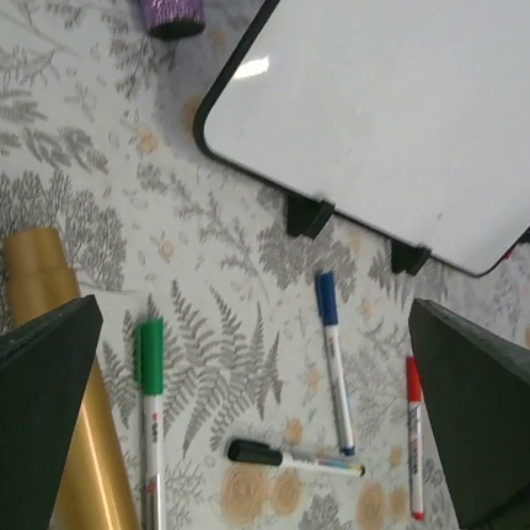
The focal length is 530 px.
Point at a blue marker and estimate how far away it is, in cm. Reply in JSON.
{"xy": [324, 283], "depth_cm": 41.0}
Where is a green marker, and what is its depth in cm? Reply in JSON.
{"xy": [150, 330], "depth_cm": 28.9}
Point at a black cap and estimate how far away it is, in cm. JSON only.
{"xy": [247, 451], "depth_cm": 32.8}
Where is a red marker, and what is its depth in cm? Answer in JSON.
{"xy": [418, 492], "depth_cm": 46.5}
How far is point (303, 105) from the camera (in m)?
0.332
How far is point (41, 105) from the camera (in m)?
0.272
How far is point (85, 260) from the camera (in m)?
0.278
